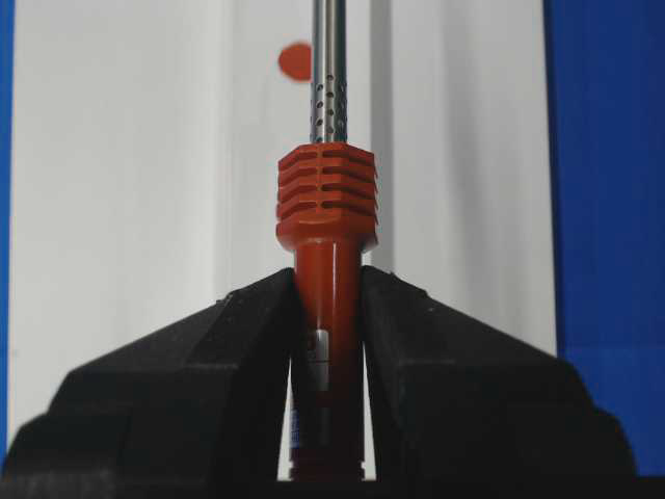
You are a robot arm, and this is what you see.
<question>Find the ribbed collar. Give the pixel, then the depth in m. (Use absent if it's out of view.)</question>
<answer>[327, 197], 0.150 m</answer>
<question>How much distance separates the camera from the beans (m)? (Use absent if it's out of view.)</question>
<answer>absent</answer>
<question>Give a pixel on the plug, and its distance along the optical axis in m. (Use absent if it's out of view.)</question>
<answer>absent</answer>
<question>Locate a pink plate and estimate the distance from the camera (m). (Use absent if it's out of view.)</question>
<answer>absent</answer>
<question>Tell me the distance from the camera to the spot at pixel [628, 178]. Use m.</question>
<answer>about 0.310 m</answer>
